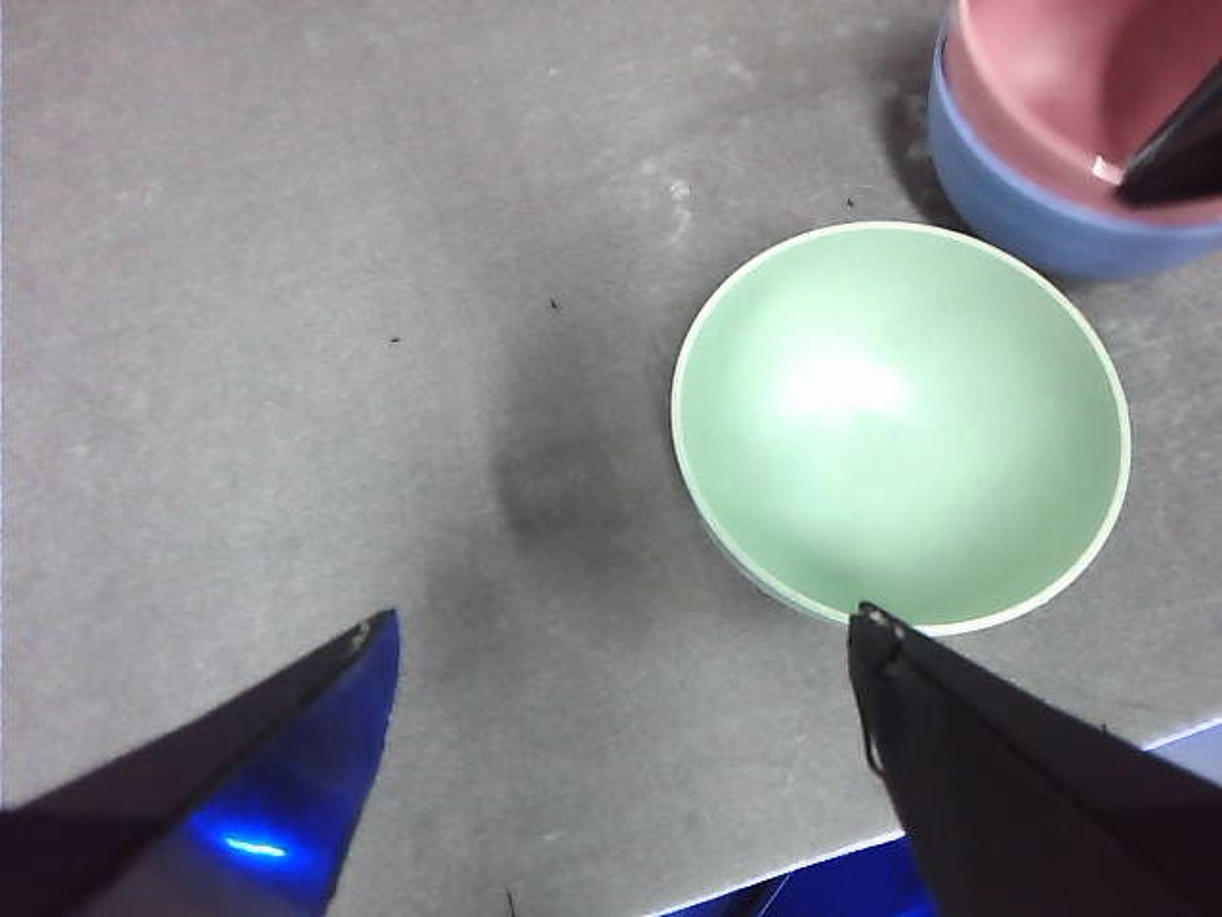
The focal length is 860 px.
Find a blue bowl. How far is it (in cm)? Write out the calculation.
Location: (1028, 220)
Edge pixels: (928, 114), (1160, 268)
Span in the image = √((1160 − 928)² + (268 − 114)²) = 278 px
Actual span ≈ 10.6 cm
Distance = focal length × actual span ÷ span in the image = 860 × 10.6 ÷ 278 = 32.8 cm
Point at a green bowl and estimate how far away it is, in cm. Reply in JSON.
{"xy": [902, 415], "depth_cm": 35.6}
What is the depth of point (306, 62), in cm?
45.6
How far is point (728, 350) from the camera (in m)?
0.33
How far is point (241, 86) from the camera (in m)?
0.45
